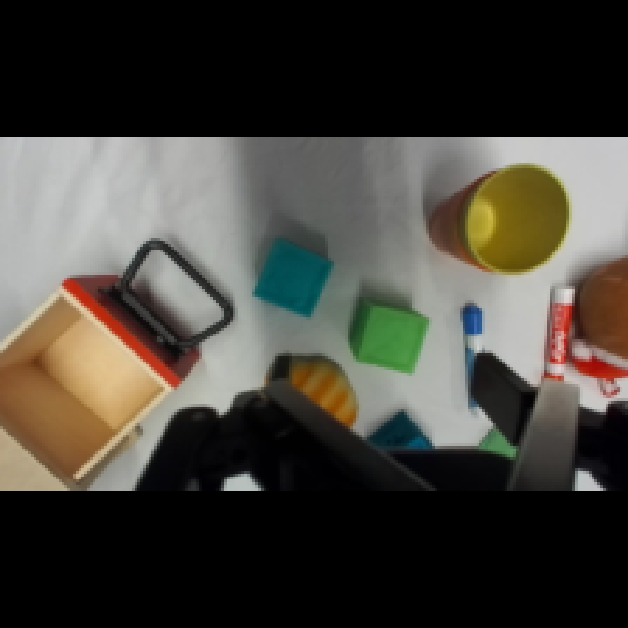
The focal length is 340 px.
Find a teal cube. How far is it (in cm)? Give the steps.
Pixel: (292, 278)
Endpoints: (264, 265), (321, 290)
Size in pixels = √((321 − 264)² + (290 − 265)²) = 62 px
True size ≈ 5.5 cm
Depth = focal length × true size / size in pixels = 340 × 5.5 / 62 = 30.2 cm
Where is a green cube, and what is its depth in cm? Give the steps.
Pixel: (385, 337)
Endpoints: (381, 364), (394, 310)
Size in pixels = √((394 − 381)² + (364 − 310)²) = 56 px
True size ≈ 5.5 cm
Depth = focal length × true size / size in pixels = 340 × 5.5 / 56 = 33.4 cm
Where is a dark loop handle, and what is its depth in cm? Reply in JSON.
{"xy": [164, 335], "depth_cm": 31.3}
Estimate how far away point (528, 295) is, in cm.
37.3
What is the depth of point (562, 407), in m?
0.10
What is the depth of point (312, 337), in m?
0.37
